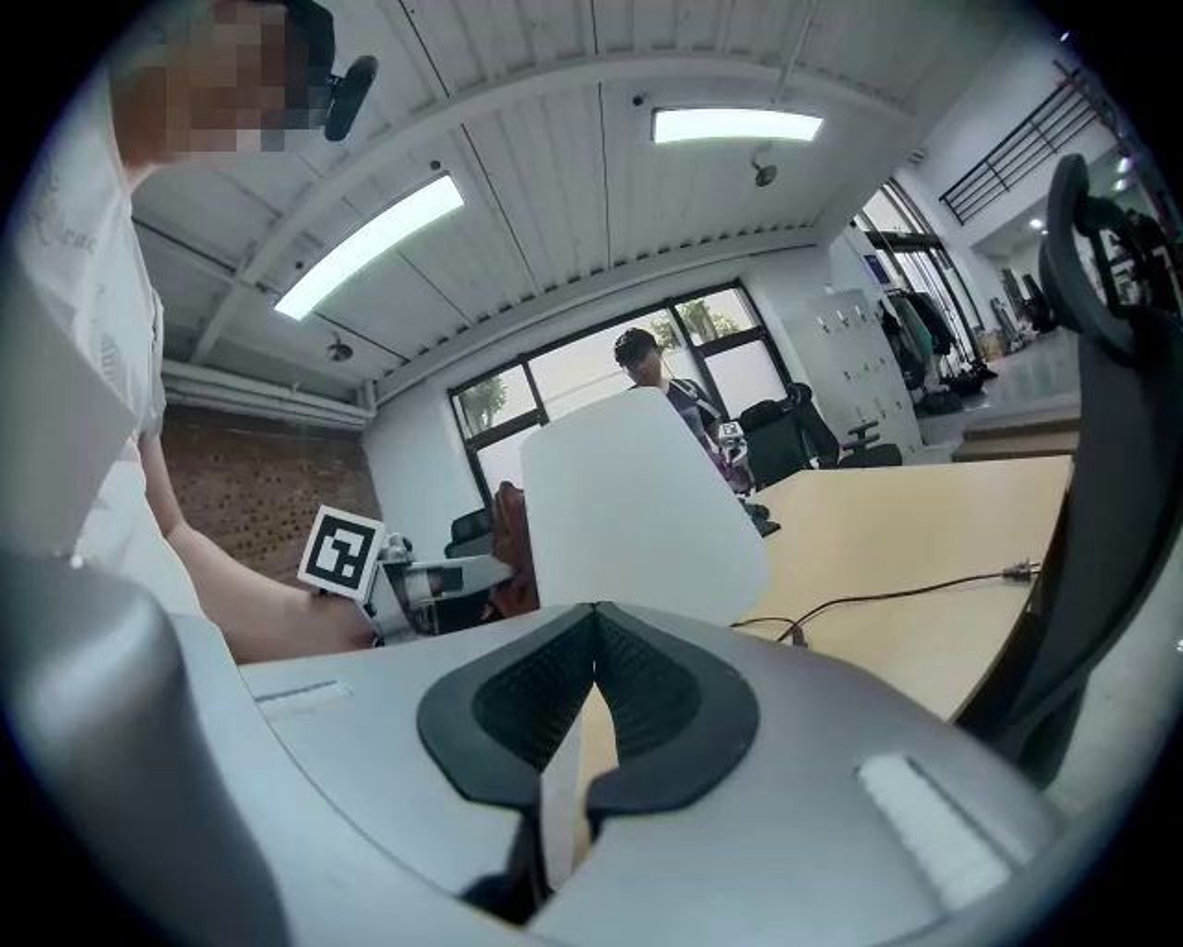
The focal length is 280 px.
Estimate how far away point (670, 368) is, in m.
2.742
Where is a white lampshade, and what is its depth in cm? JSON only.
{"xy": [634, 518], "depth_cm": 16.5}
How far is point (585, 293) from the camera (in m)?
2.370
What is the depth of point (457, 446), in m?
2.629
